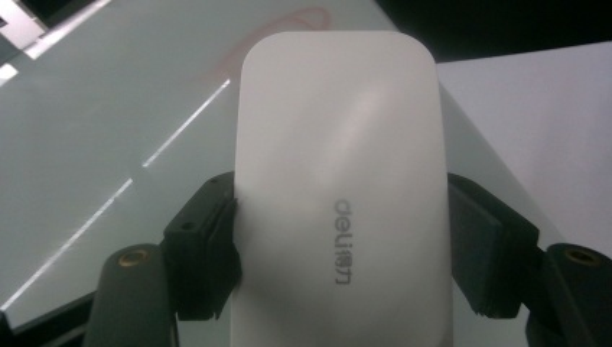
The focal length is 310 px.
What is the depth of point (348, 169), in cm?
9.1
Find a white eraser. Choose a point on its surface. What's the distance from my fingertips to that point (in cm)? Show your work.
Where the fingertips would meet: pixel (332, 194), depth: about 11.4 cm
White eraser: pixel (339, 194), depth: about 9.0 cm
Forward = object depth - fingertip depth = 9.0 - 11.4 = -2.4 cm
Right of the fingertips: about 0.0 cm
Down from the fingertips: about -0.2 cm
Distance = sqrt(forward^2 + right^2 + down^2) = sqrt((-2.4)^2 + 0.0^2 + (-0.2)^2) = 2.4 cm
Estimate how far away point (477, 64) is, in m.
0.456
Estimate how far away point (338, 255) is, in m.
0.087
